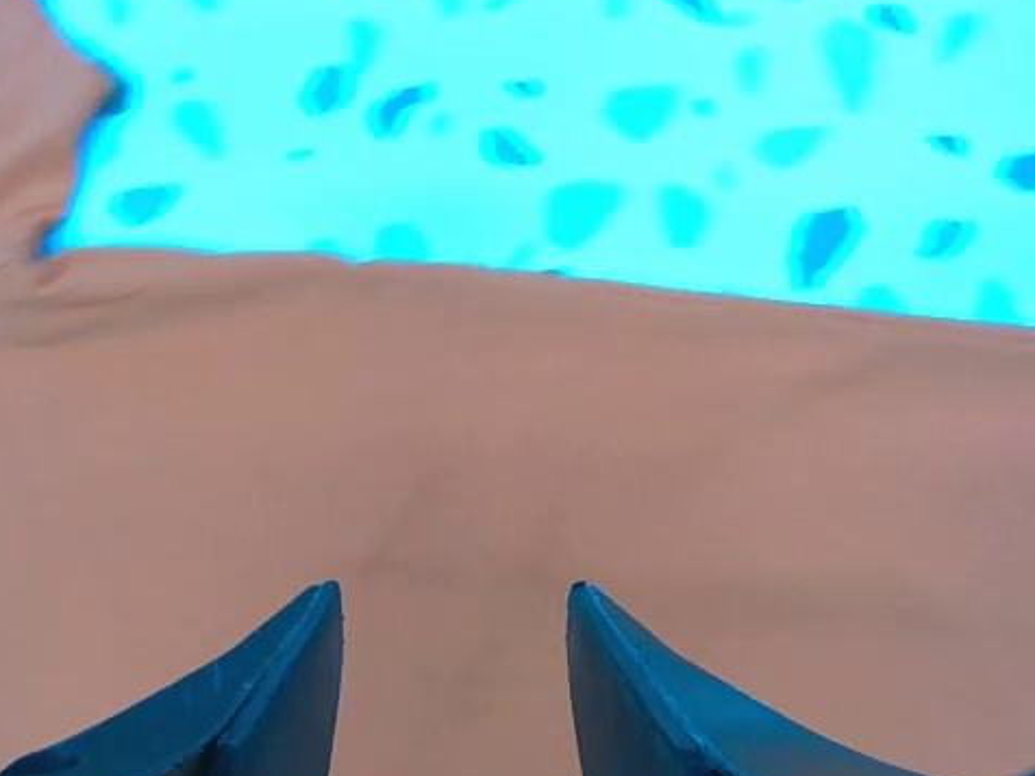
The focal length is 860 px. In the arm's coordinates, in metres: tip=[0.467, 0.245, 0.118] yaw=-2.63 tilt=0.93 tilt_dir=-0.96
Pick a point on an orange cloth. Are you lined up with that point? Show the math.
Orange cloth: pixel (40, 479)
Going straight down, the gripper lands at: (504, 582)
Gap right in the picture ~ -0.143 m
Gap up in the picture ~ 0.031 m
Picture right, in the arm's axes = (cos(yaw), sin(yaw)) = (cos(-2.63), sin(-2.63)) = (-0.872, -0.490)
Picture up, in the arm's axes = (-sin(yaw), cos(yaw)) = (0.490, -0.872)
Move = gap right * picture right + gap up * picture up = -0.143 * (-0.872, -0.490) + 0.031 * (0.490, -0.872) = (0.140, 0.043) m
New position = tip + move = (0.467, 0.245) + (0.140, 0.043) = (0.607, 0.288) m
Distance to move = sqrt(0.140**2 + 0.043**2) = 0.146 m
Lined up (within 0.02 m)? 0.146 >= 0.02, so no
